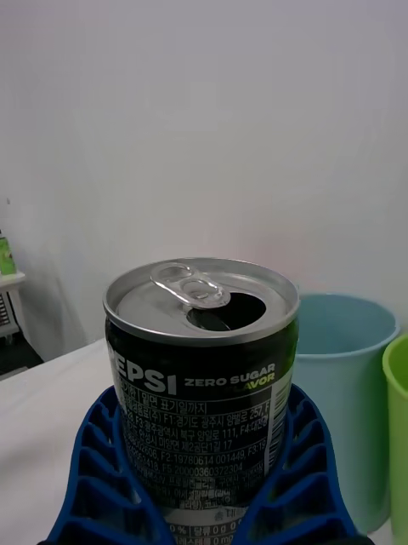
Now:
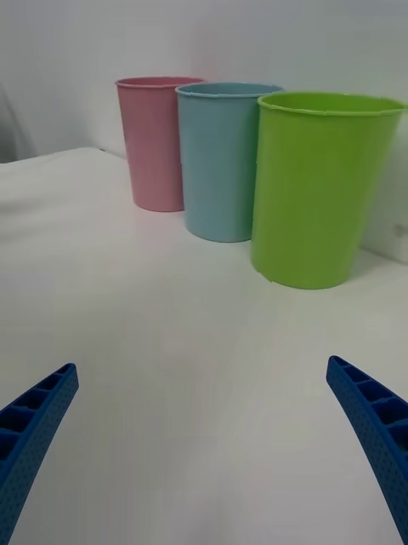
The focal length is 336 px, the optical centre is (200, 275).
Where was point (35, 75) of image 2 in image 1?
[80, 261]
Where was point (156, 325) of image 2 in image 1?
out of view
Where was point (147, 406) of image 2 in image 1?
out of view
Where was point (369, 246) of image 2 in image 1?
out of view
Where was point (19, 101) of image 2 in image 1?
[66, 280]
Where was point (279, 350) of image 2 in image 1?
out of view
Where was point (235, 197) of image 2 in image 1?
[346, 479]
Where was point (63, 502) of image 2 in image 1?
out of view
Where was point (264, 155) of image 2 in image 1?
out of view
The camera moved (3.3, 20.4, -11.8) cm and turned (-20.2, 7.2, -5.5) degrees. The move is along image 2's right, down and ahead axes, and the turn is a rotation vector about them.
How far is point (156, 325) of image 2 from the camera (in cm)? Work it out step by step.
Match in image 1: out of view, so can't triangulate
Depth by eye ~ 39.9 cm
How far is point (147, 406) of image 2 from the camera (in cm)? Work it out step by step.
Match in image 1: out of view, so can't triangulate
Depth by eye ~ 31.0 cm
